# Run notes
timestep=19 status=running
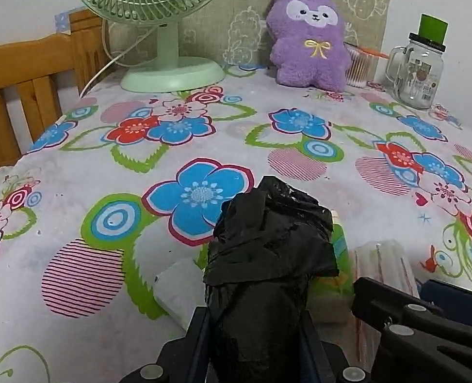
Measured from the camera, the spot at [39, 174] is 25.1 centimetres away.
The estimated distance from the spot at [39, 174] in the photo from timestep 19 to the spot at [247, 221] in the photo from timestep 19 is 23.8 centimetres.
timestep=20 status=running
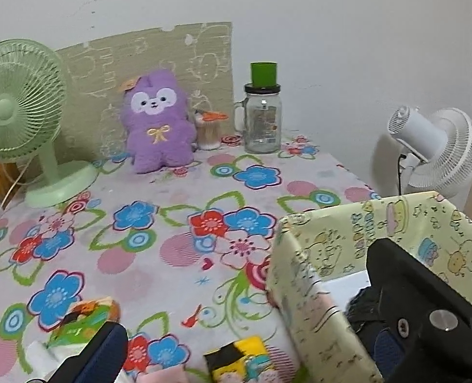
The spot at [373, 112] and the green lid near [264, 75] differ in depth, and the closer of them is the green lid near [264, 75].
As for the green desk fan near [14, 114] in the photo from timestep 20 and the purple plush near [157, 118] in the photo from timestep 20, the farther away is the purple plush.
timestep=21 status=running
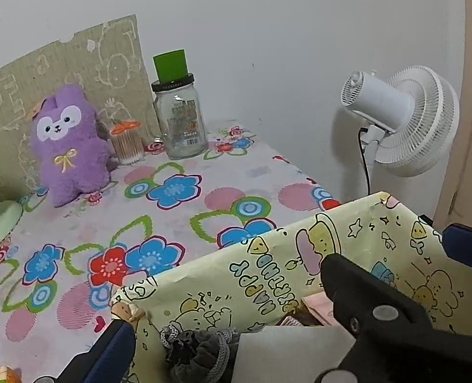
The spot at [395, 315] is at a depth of 6.2 centimetres.
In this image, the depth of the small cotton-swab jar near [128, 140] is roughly 53.6 centimetres.
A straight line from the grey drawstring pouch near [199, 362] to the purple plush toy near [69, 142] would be 44.9 centimetres long.
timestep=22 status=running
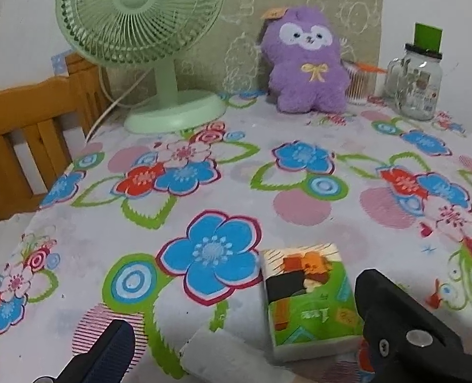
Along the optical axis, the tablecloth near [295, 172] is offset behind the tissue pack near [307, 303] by 16.8 centimetres.
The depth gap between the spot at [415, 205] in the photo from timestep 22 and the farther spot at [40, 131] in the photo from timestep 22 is 30.0 centimetres.
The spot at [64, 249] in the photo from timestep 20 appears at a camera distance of 38.1 centimetres.
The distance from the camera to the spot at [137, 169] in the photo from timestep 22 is 35.6 centimetres.
